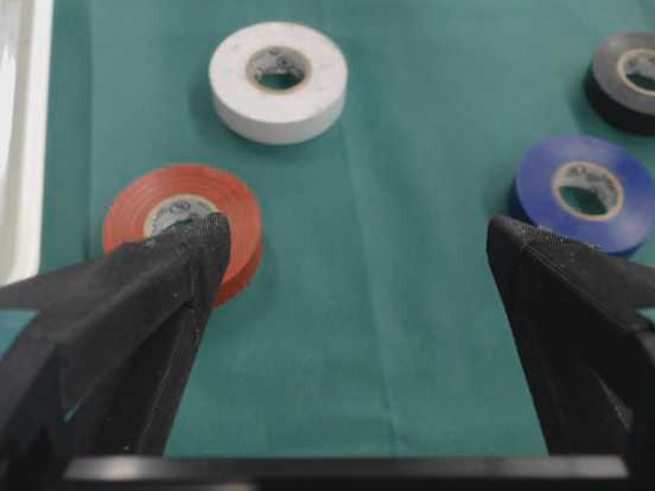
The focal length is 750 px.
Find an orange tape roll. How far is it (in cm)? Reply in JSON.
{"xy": [177, 193], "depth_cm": 36.8}
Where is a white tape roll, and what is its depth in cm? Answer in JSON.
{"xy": [278, 72], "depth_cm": 44.1}
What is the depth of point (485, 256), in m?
0.385
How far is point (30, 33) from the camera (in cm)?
39.6
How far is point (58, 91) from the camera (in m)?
0.422
